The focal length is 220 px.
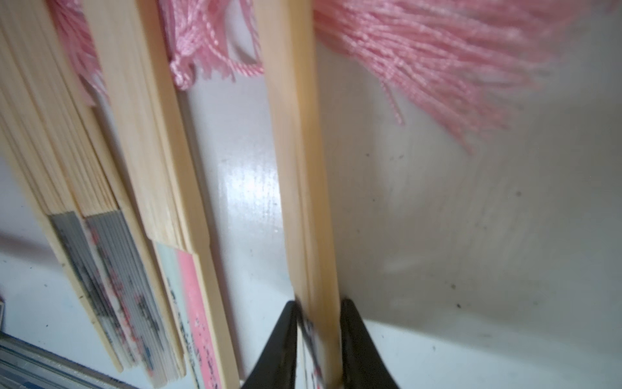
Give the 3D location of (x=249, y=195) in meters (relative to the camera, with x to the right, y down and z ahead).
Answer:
(-0.025, 0.001, 0.085)

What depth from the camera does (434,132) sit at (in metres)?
0.064

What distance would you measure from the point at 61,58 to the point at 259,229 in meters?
0.089

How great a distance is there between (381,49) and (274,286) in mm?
94

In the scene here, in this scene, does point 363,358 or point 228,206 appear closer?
point 363,358

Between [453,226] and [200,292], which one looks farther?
[200,292]

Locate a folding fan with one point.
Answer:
(299,168)

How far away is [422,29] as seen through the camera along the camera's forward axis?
2.20 inches

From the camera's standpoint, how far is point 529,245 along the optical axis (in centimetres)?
7.1

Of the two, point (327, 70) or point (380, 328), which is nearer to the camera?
point (327, 70)

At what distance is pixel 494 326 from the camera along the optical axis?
0.084 meters

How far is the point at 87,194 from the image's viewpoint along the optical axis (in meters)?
0.090

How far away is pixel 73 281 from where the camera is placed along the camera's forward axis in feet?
0.350

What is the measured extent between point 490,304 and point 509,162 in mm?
51

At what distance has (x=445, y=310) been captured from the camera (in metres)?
0.086

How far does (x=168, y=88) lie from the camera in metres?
0.069

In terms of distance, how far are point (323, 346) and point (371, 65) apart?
86mm

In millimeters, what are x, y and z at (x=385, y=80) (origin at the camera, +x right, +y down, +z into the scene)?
(20, -29, 62)
